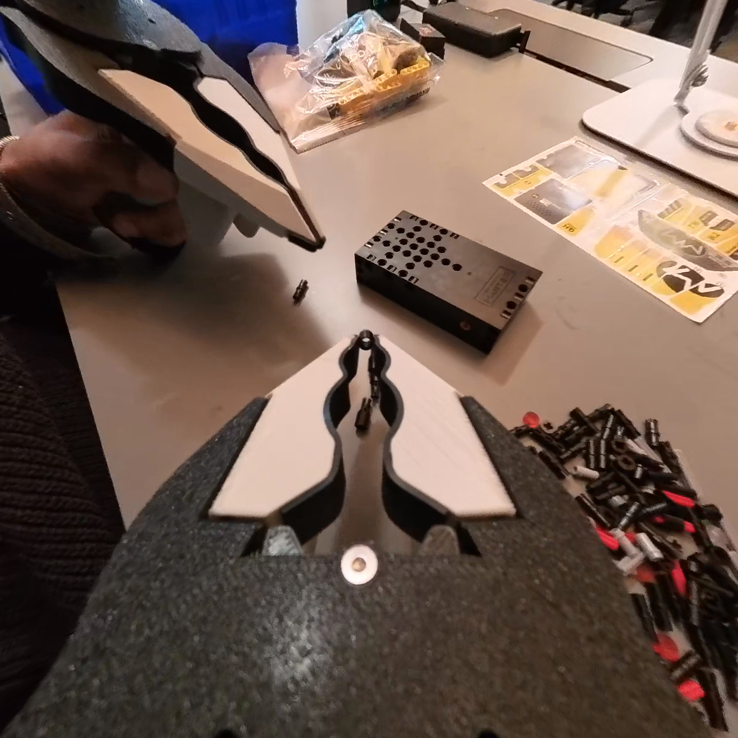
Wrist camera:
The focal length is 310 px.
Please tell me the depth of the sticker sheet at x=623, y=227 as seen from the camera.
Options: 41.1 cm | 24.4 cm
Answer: 24.4 cm
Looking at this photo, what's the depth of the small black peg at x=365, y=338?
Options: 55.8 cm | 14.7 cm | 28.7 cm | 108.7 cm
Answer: 14.7 cm
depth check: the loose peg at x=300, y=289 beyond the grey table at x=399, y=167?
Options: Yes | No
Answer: No
